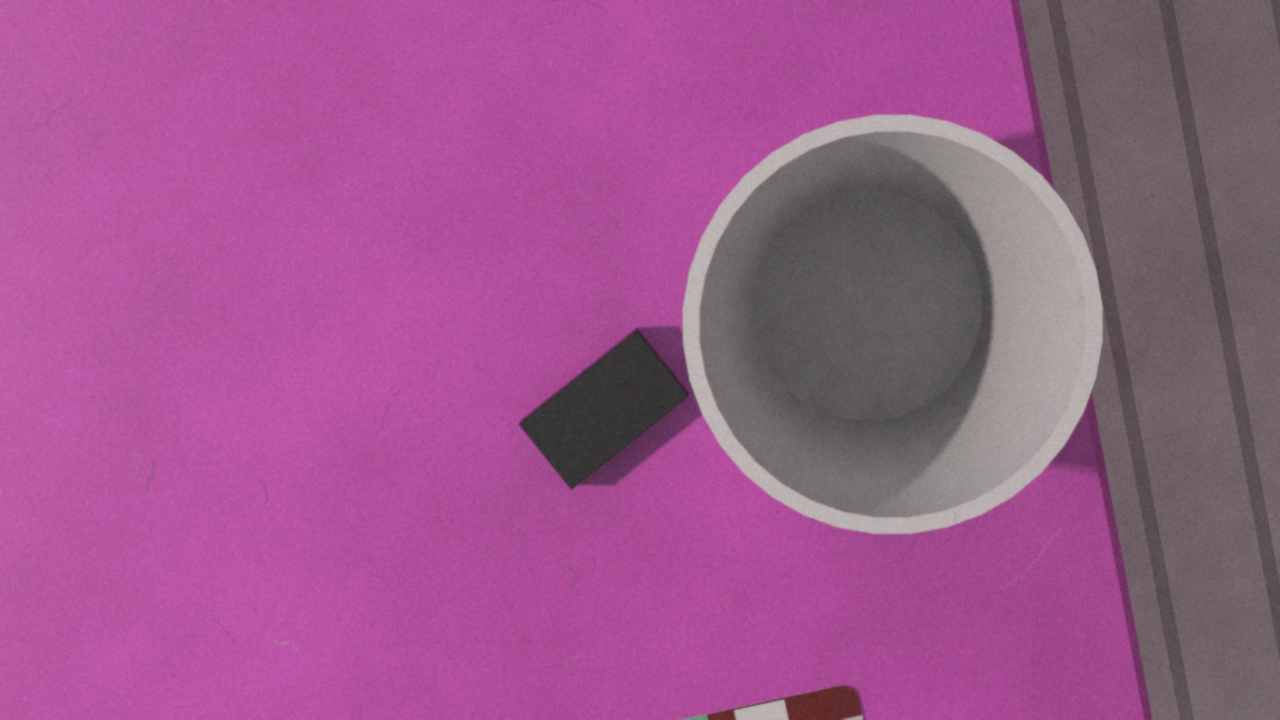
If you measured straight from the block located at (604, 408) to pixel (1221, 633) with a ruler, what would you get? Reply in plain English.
Around 0.71 metres.
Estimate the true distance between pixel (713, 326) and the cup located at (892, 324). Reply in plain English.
They're about 0.07 metres apart.
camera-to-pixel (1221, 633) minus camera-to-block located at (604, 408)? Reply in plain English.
0.66 metres behind.
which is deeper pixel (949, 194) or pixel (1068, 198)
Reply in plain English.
Pixel (1068, 198) is further away.
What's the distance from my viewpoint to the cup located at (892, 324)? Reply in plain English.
0.74 metres or so.
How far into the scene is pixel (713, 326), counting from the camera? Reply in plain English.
Estimated at 0.67 metres.
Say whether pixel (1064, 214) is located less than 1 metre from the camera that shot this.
yes
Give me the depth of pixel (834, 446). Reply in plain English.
About 0.71 metres.
